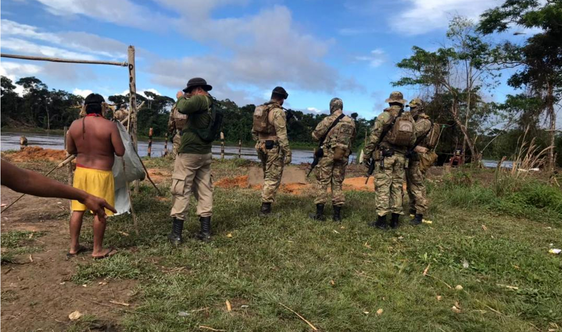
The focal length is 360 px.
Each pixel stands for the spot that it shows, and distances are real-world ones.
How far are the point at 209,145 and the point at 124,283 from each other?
1.98 meters

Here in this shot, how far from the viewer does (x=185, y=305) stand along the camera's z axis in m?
2.88

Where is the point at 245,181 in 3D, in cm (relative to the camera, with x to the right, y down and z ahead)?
(-93, 40, 960)

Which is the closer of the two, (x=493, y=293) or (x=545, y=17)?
(x=493, y=293)

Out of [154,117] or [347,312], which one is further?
[154,117]

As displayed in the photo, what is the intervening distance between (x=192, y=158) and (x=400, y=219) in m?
3.63

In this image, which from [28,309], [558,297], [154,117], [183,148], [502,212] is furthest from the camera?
[154,117]

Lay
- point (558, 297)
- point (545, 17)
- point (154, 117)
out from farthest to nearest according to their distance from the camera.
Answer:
1. point (154, 117)
2. point (545, 17)
3. point (558, 297)

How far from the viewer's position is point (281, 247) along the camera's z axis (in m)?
4.34

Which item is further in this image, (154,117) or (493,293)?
(154,117)

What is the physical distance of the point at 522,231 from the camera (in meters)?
5.87

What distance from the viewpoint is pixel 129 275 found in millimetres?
3398

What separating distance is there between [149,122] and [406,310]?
5317 centimetres

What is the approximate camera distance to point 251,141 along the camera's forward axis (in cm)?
5384

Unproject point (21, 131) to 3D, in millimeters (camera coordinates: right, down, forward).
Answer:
(-36153, -4832, 50469)

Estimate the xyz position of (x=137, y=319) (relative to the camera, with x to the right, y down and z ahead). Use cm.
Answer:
(-105, 112, 264)

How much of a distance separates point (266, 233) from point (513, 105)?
15939mm

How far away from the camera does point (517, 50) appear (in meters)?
16.4

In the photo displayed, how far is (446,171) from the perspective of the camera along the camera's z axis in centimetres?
1010

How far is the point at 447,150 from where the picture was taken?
22109 millimetres

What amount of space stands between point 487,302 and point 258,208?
3.89 m

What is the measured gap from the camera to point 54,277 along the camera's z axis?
11.1 feet

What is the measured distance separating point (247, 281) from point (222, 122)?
2137mm
